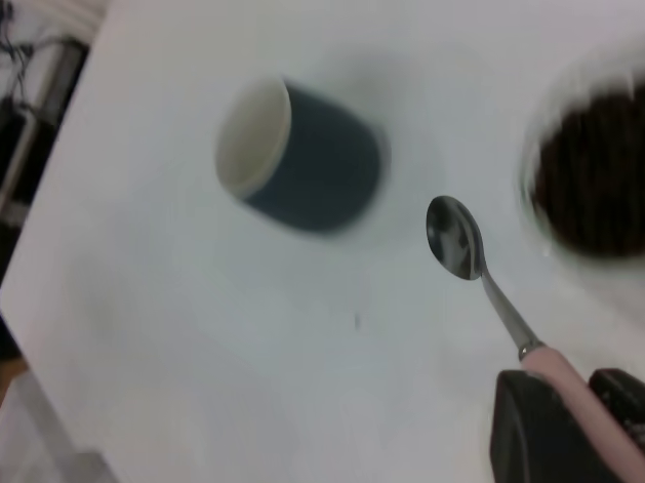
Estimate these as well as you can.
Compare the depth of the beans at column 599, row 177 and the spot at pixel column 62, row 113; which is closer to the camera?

the beans at column 599, row 177

